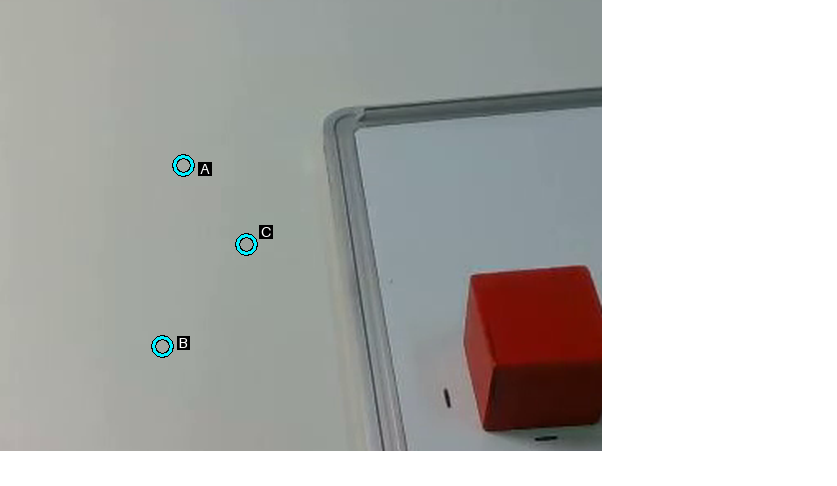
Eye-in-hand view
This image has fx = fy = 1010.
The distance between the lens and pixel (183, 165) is 583 millimeters.
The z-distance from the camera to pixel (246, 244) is 537 millimeters.
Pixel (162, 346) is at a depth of 489 millimeters.
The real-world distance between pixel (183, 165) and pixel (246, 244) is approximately 75 millimeters.
